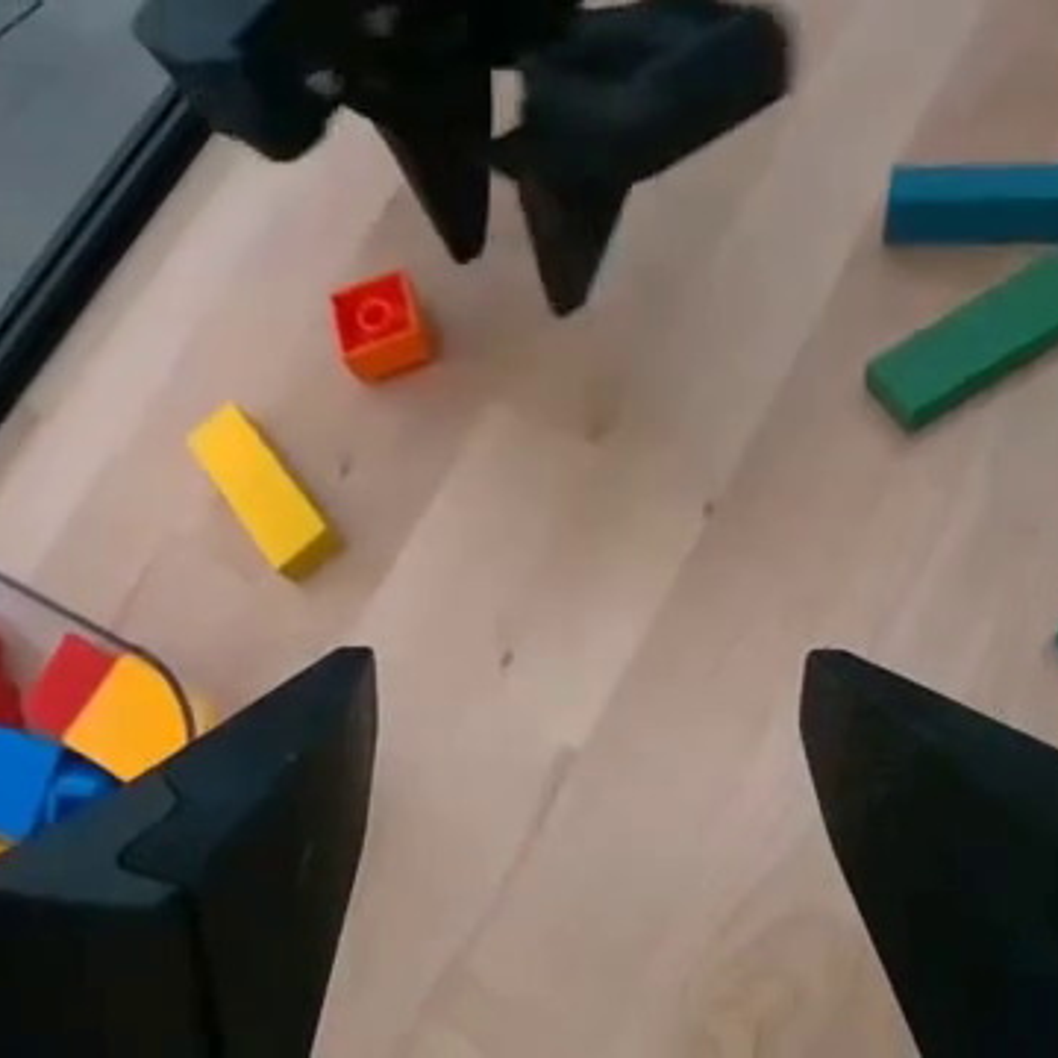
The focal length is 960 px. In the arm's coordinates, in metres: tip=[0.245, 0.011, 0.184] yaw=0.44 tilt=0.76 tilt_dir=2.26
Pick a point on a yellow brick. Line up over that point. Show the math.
Yellow brick: pixel (260, 489)
Going straight down, the gripper lands at: (681, 838)
Error right in the image ≈ -0.145 m
Error up in the image ≈ 0.127 m
Image right, in the arm's axes = (cos(yaw), sin(yaw)) = (cos(0.44), sin(0.44)) = (0.905, 0.426)
Image up, in the arm's axes = (-sin(yaw), cos(yaw)) = (-0.426, 0.905)
Move = error right × image right + error up × image up = -0.145 × (0.905, 0.426) + 0.127 × (-0.426, 0.905) = (-0.185, 0.053) m
Goal = tip + move = (0.245, 0.011) + (-0.185, 0.053) = (0.060, 0.064) m
Distance to move = √((-0.185)² + 0.053²) = 0.192 m
Lined up to begin with (within 0.02 m)? 0.192 ≥ 0.02, so no
